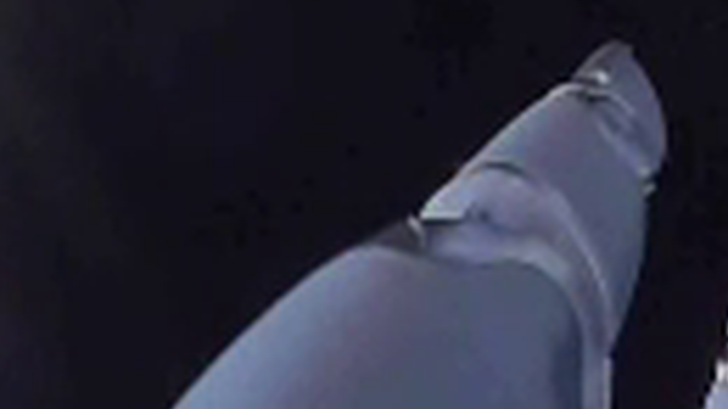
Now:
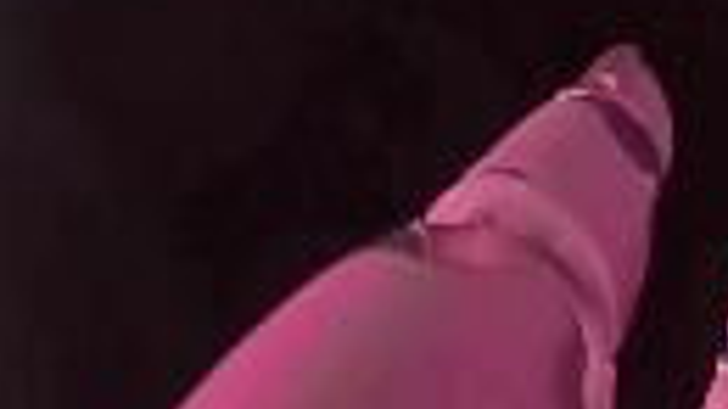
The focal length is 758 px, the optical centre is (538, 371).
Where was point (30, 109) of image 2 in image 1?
[65, 179]
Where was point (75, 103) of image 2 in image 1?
[110, 177]
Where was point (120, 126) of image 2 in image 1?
[154, 204]
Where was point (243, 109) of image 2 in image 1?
[278, 197]
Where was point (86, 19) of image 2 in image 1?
[123, 93]
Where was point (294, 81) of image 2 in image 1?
[329, 172]
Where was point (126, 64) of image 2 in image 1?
[161, 142]
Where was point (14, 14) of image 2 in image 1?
[51, 81]
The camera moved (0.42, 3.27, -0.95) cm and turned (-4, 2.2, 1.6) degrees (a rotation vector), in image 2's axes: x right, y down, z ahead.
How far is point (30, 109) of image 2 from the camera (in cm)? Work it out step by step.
Same point in image 1: (65, 179)
Lens distortion: too large to triangulate
Estimated depth ≈ 88.8 cm
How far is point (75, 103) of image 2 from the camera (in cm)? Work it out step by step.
Same point in image 1: (110, 177)
Lens distortion: too large to triangulate
Estimated depth ≈ 86.4 cm
